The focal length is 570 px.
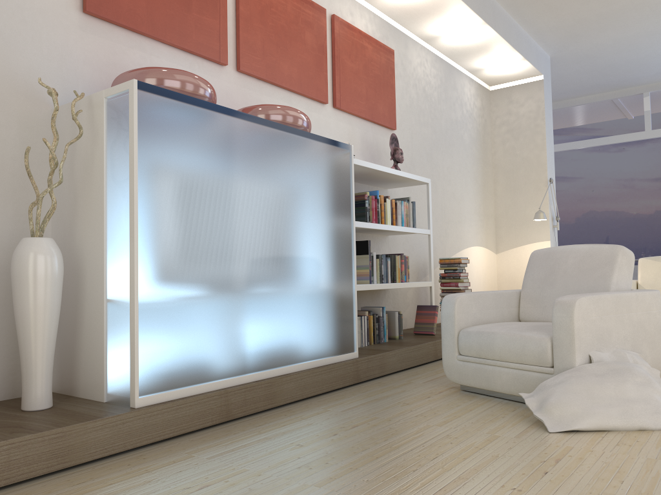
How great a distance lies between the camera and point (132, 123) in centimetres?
245

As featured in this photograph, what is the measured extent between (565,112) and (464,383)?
8.17m

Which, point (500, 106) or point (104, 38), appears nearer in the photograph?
point (104, 38)

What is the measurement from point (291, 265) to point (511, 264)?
5.06 meters

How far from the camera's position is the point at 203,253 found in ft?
8.89

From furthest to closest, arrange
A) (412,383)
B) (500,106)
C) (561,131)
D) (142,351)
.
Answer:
(561,131), (500,106), (412,383), (142,351)

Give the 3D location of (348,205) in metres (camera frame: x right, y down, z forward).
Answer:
(0.12, -0.27, 3.71)

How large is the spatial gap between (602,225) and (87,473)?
1408cm

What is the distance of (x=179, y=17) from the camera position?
3482 mm

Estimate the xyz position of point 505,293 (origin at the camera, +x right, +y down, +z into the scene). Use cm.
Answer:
(112, 30, 367)

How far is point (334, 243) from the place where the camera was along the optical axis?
357cm

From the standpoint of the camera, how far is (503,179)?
25.1ft

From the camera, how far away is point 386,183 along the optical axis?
5108 millimetres

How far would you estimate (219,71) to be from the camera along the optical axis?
149 inches

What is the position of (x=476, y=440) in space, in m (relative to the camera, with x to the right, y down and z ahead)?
(0.61, 0.80, 2.38)

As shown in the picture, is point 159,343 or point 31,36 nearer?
point 159,343

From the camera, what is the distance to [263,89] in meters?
4.11

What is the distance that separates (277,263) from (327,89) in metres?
2.10

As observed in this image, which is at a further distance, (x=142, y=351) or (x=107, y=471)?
(x=142, y=351)

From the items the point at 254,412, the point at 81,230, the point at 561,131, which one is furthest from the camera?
the point at 561,131

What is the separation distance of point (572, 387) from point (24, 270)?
243 centimetres

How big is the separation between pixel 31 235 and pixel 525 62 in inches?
243

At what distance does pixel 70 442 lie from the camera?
212cm
